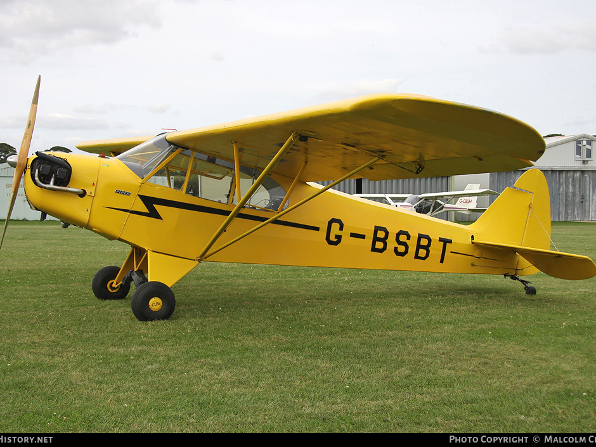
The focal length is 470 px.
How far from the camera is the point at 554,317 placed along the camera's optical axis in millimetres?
6257

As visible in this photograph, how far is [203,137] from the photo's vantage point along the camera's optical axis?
5881 mm

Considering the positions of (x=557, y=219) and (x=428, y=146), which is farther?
(x=557, y=219)

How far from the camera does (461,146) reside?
504cm

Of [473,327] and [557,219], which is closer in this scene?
[473,327]

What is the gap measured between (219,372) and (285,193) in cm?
350

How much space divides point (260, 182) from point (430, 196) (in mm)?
24927

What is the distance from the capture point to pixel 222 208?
656 centimetres

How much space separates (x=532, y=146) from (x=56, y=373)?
4.95m

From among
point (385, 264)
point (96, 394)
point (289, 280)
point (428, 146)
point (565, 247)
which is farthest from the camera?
point (565, 247)

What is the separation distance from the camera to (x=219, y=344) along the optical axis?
4.92 meters

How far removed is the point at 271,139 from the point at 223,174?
4.09 feet

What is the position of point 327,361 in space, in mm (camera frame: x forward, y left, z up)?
(4424, -278, -1303)

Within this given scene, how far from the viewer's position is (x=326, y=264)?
23.5 feet

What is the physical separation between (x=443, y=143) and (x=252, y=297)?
408cm

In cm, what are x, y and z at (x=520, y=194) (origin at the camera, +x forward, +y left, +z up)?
(818, -390, 50)

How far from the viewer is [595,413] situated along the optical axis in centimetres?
332

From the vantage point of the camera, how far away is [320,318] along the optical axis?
621cm

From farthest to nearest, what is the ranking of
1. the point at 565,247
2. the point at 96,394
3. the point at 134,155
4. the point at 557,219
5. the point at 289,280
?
1. the point at 557,219
2. the point at 565,247
3. the point at 289,280
4. the point at 134,155
5. the point at 96,394

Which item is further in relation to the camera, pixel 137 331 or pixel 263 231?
pixel 263 231

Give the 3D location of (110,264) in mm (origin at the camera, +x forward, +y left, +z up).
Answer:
(11327, 4519, -975)

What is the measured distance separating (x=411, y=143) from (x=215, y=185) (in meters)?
2.82

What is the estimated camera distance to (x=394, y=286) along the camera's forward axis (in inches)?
354
